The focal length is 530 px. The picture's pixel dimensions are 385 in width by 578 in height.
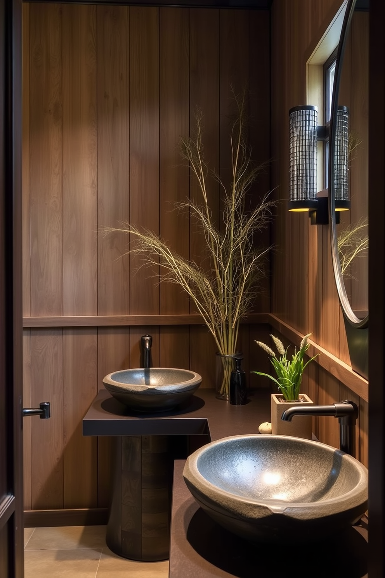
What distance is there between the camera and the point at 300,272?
198 centimetres

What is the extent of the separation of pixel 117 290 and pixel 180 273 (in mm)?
450

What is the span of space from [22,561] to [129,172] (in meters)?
1.83

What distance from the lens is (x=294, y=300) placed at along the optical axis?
6.81ft

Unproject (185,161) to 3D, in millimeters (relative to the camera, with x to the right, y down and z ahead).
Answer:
(-33, -629, 2609)

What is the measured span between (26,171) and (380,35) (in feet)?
7.61

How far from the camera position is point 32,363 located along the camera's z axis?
2605 mm

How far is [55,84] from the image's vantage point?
8.45ft

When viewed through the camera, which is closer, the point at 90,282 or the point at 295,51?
the point at 295,51

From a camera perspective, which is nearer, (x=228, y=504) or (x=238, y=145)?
(x=228, y=504)

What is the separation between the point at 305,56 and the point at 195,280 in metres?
0.97

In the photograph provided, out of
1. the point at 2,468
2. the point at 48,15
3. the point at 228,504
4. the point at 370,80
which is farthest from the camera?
the point at 48,15

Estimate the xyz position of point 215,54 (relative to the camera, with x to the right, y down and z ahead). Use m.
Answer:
(0.12, -1.15, 2.60)

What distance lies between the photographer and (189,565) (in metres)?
0.94

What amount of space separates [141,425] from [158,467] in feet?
0.94

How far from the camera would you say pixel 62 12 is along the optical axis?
2.56 m

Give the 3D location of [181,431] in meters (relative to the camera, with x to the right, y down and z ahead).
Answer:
(-0.04, 0.55, 2.06)

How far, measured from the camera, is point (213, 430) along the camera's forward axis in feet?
6.07

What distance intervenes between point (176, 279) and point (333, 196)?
1288 mm

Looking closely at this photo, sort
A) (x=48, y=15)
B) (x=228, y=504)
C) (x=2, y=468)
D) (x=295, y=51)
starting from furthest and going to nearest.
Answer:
(x=48, y=15) > (x=295, y=51) > (x=2, y=468) > (x=228, y=504)

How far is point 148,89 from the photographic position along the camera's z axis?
260 centimetres

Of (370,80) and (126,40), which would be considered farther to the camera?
(126,40)

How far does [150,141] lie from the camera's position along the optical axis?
2.60 metres
